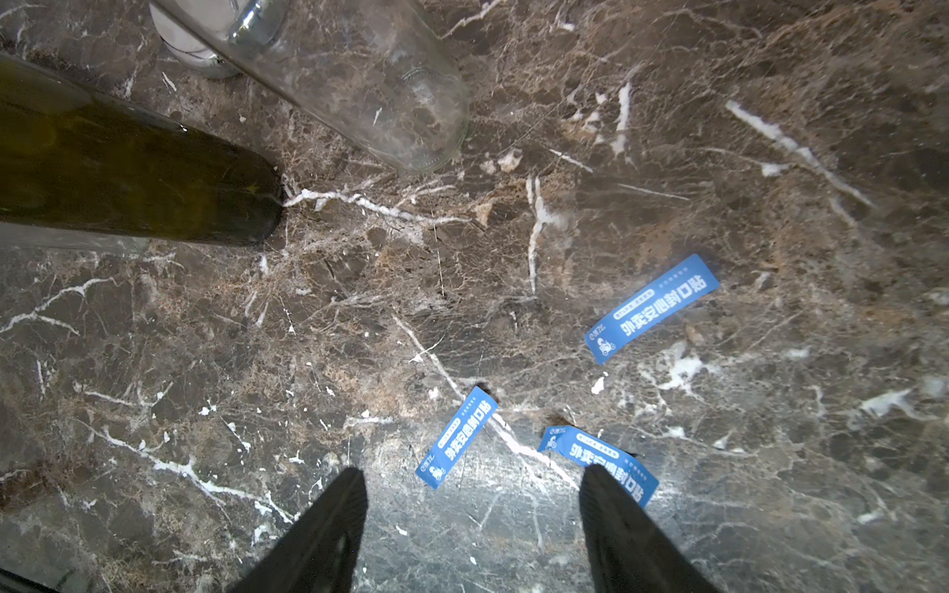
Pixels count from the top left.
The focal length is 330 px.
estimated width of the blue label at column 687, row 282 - 2.0 cm.
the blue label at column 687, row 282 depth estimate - 18.4 cm.
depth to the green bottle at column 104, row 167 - 17.3 cm.
